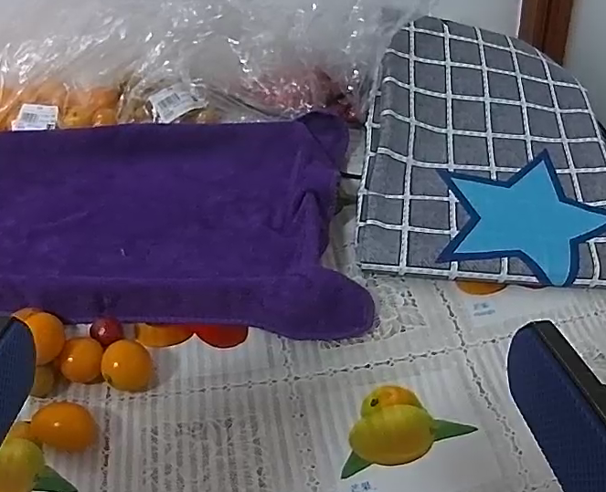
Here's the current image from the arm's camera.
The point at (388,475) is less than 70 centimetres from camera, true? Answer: yes
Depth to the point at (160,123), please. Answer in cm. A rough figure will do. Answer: 53 centimetres
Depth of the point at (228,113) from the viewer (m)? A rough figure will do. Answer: 0.56 metres
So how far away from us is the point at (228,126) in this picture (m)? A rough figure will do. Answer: 0.53 metres
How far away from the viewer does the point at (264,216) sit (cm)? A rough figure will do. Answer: 48 centimetres
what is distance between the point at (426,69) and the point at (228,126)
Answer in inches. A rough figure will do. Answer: 8 inches
